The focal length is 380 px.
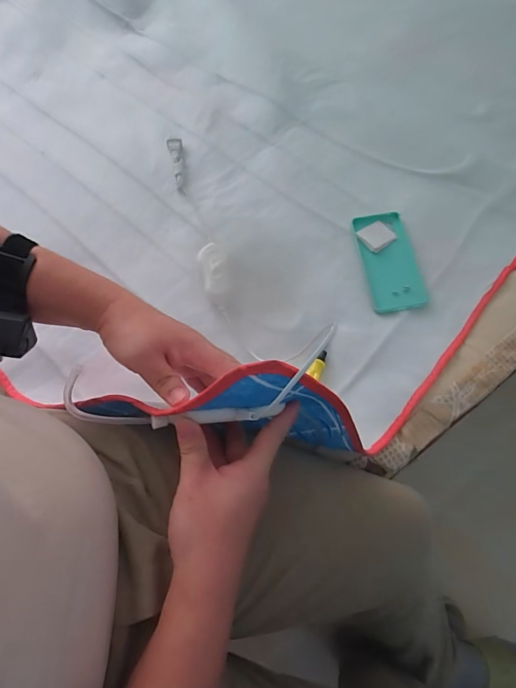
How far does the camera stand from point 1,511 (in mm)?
200

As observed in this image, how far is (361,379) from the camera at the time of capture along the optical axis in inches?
19.21

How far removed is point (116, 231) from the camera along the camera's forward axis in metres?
0.584

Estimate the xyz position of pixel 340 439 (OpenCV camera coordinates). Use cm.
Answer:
(8.5, 9.9, 39.8)

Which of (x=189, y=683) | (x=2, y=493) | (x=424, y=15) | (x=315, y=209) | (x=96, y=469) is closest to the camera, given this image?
(x=2, y=493)

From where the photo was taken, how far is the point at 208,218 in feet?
1.972

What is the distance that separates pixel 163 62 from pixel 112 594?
88.5cm

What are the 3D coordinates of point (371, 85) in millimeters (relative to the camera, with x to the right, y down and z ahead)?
(205, -465, 694)

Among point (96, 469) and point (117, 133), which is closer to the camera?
point (96, 469)

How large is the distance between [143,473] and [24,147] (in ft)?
2.041

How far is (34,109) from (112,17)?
0.310 metres

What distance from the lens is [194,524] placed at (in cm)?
27.3

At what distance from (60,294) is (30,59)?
0.734m

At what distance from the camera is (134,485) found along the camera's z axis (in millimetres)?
333

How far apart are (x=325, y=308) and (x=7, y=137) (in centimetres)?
62.2

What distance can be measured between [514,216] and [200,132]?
53.0 cm

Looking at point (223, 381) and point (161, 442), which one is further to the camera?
point (161, 442)

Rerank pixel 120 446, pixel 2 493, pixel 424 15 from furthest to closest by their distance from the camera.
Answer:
1. pixel 424 15
2. pixel 120 446
3. pixel 2 493

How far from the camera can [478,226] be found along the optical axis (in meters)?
0.581

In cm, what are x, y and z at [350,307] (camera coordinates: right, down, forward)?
(12.9, -5.1, 53.4)

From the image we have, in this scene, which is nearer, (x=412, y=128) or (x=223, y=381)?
(x=223, y=381)

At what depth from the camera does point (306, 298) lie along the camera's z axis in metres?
0.539

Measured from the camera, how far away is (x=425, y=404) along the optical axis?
1.521 feet
